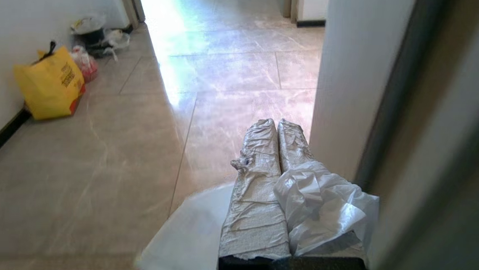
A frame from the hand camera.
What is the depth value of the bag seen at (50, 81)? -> About 114.8 cm.
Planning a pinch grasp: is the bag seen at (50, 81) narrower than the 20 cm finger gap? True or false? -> False.
